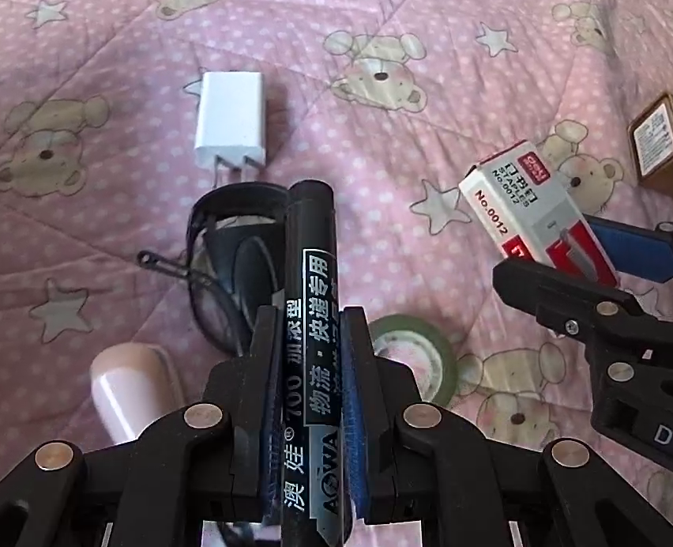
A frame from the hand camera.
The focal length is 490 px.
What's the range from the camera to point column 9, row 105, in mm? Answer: 203
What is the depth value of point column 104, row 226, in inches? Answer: 7.7
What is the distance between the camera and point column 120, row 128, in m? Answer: 0.211
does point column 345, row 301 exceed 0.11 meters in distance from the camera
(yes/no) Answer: Yes.
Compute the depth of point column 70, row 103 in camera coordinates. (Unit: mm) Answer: 210
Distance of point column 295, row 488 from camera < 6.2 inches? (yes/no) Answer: Yes.
